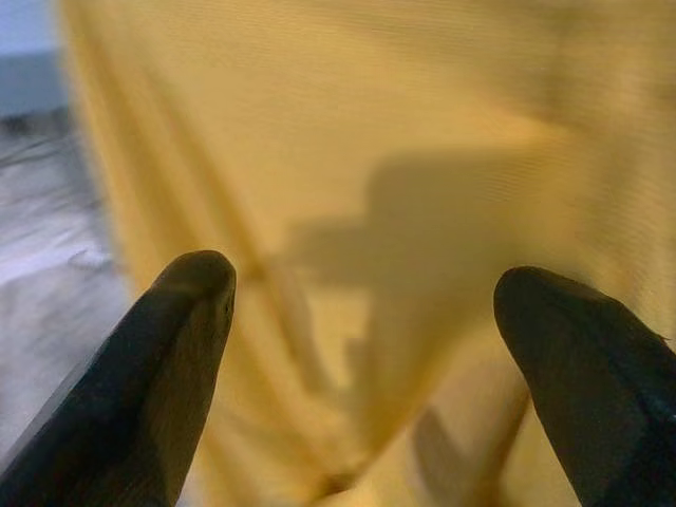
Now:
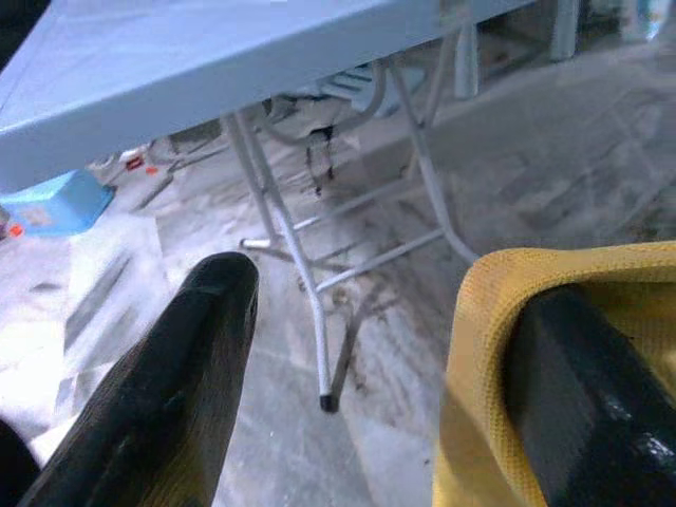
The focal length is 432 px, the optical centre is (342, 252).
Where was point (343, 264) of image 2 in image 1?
hidden
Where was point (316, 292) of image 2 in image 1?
hidden
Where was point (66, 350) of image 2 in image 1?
out of view
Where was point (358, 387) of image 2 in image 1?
hidden
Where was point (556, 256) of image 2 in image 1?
moved
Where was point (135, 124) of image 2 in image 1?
out of view
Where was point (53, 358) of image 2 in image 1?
out of view
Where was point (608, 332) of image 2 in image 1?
on the gripper
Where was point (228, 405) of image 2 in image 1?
on the gripper
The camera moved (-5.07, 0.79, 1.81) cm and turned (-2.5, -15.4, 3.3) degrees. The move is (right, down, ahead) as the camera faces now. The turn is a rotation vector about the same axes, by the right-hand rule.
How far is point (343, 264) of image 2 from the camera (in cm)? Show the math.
Same point in image 1: hidden, so can't triangulate
Estimated depth ≈ 114.0 cm
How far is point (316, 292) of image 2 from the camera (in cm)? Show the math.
Same point in image 1: hidden, so can't triangulate
Estimated depth ≈ 90.7 cm
